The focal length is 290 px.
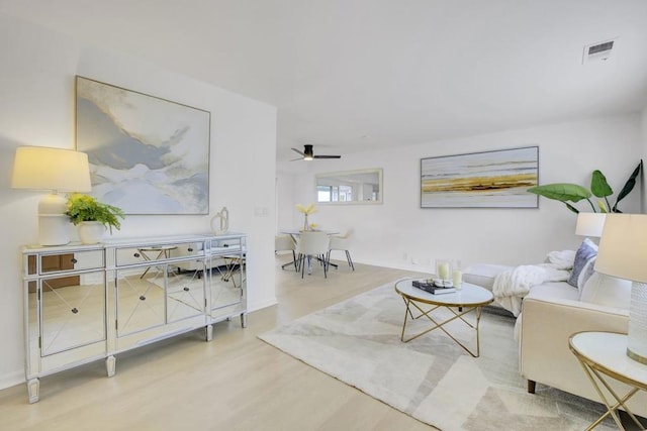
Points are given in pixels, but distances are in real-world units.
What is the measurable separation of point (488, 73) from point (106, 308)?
12.1 feet

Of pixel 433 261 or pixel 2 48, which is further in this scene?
pixel 433 261

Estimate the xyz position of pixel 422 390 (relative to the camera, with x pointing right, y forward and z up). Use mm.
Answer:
(649, 1939, -1152)

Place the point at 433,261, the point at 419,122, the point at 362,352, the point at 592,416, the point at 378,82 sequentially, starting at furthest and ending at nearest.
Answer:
1. the point at 433,261
2. the point at 419,122
3. the point at 378,82
4. the point at 362,352
5. the point at 592,416

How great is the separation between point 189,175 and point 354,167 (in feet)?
14.5

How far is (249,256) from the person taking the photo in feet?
11.3

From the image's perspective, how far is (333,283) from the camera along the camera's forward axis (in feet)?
15.6

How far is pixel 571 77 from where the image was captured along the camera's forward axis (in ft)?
9.11

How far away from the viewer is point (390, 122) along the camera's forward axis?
4301mm

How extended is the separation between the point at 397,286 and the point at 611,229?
5.52 ft

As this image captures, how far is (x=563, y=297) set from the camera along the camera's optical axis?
2.40m

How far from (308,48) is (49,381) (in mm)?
3058

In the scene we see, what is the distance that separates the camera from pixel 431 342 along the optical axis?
263 centimetres

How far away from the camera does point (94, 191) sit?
2.32m

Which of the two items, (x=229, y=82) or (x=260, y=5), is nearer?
(x=260, y=5)

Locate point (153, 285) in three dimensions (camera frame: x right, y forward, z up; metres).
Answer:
(-1.36, 2.35, -0.56)

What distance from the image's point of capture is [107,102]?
93.4 inches

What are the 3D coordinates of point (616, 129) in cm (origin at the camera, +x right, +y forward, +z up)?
(388, 391, 114)

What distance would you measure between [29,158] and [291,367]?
2233mm

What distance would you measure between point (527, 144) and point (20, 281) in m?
5.99

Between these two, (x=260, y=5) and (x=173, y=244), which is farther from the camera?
(x=173, y=244)

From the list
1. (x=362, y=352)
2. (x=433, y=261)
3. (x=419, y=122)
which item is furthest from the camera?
(x=433, y=261)

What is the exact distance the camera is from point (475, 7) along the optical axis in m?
1.81
